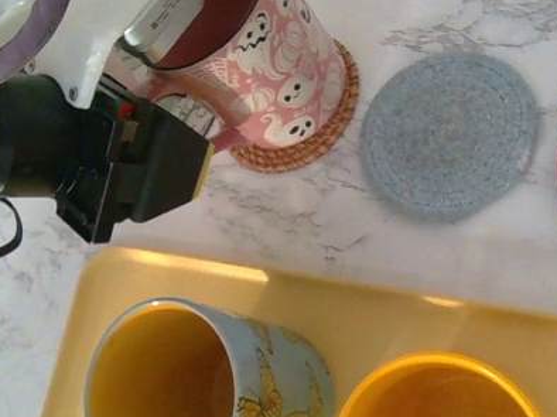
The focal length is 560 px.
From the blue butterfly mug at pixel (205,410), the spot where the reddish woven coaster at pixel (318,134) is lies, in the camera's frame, 0.071 m to the right, 0.174 m up and 0.031 m forward.
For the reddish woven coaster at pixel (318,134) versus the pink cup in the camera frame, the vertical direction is down.
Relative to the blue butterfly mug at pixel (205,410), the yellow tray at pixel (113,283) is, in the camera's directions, 0.080 m to the left, 0.073 m up and 0.081 m forward.
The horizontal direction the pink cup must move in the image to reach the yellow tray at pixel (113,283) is left.
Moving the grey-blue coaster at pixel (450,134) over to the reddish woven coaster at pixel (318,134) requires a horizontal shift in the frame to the left.
